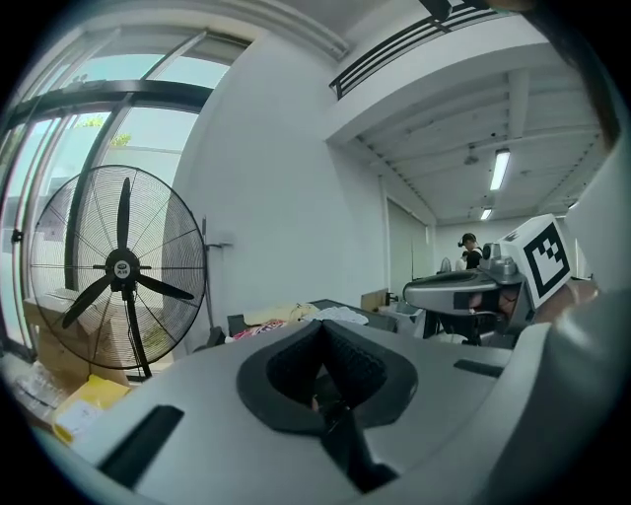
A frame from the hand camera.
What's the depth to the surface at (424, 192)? 9.4 feet
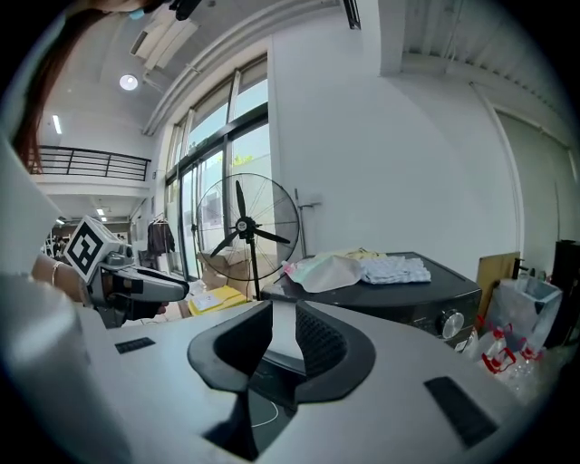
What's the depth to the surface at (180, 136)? 8.7 feet
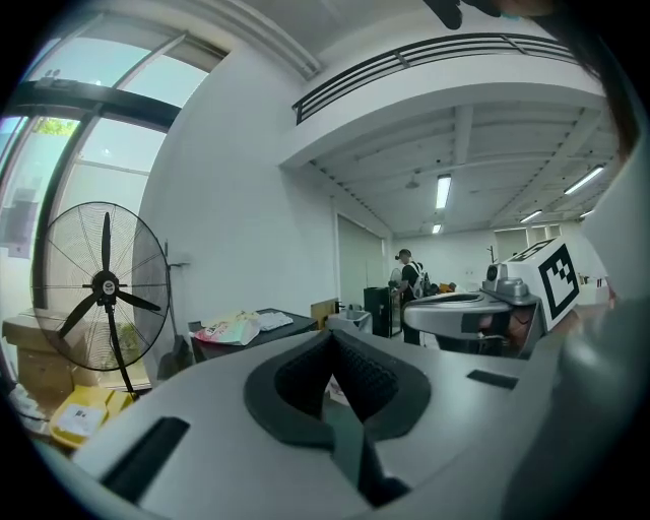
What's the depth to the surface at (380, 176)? 7.4 feet
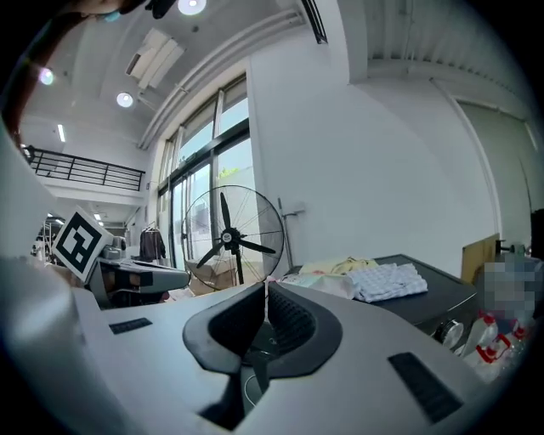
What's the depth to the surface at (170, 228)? 8.0 feet
